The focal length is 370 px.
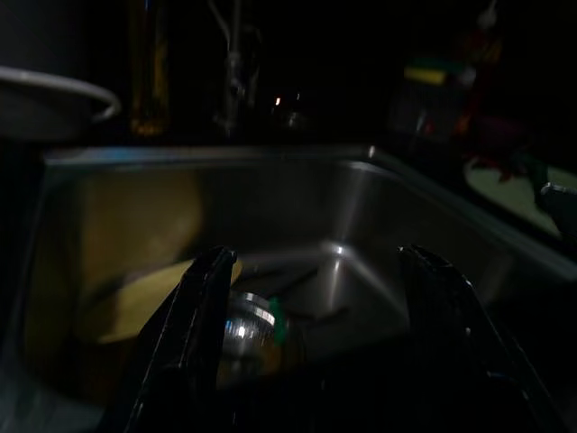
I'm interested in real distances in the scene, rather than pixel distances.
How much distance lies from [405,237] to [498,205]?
14.0 cm

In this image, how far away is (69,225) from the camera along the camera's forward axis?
39.7cm

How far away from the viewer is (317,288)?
1.947 feet

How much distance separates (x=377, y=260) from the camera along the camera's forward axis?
60.8 cm

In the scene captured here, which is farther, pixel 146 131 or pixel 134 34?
pixel 146 131

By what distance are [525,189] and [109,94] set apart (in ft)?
1.81

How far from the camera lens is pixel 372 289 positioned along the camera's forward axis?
1.934 ft

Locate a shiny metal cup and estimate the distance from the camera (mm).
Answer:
(245, 323), 445 mm

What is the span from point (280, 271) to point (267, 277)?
0.03m

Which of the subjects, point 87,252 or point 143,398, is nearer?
point 143,398

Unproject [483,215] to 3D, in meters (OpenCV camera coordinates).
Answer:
(0.250, 0.000, 0.477)

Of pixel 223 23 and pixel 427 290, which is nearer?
pixel 427 290

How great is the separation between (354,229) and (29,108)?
0.48m

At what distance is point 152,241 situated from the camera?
0.52 m

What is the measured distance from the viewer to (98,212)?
437 mm

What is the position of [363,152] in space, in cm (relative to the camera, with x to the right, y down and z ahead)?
(12.3, -10.8, 63.0)

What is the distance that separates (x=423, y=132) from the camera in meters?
0.69

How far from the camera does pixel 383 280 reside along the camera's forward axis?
589 mm
